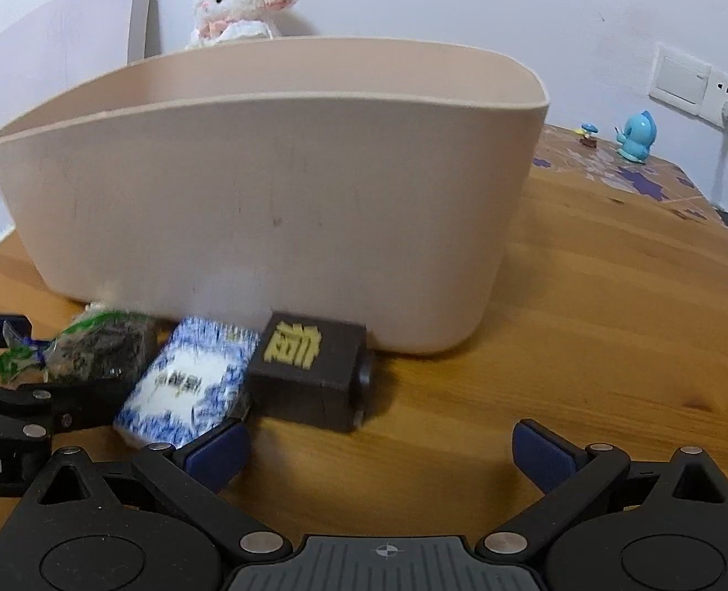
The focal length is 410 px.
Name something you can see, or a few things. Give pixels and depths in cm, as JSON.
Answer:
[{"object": "cube", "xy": [310, 376], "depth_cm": 14.2}, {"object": "tissue pack", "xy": [190, 381], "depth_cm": 15.0}]

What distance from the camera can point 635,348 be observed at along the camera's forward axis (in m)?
0.193

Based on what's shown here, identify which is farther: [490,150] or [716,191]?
[716,191]

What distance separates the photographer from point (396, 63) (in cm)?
26.4

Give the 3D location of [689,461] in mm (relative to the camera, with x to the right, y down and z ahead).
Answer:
(75, 37, 68)

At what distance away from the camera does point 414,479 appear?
144 mm

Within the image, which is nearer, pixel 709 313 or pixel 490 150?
pixel 490 150

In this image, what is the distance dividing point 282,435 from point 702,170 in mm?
683

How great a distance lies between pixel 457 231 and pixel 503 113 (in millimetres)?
43

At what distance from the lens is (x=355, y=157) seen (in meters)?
0.114

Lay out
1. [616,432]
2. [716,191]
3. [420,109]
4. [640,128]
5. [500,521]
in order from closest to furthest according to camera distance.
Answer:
[420,109] < [500,521] < [616,432] < [640,128] < [716,191]

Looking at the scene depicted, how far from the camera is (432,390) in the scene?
0.176 m

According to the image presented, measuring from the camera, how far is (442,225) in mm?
130

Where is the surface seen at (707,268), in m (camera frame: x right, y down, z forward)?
(0.288, -0.030, 0.260)

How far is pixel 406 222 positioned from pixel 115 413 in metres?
0.131

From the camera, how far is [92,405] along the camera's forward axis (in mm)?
127

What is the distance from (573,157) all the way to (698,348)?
0.296m

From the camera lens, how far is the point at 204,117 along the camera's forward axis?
4.31 inches
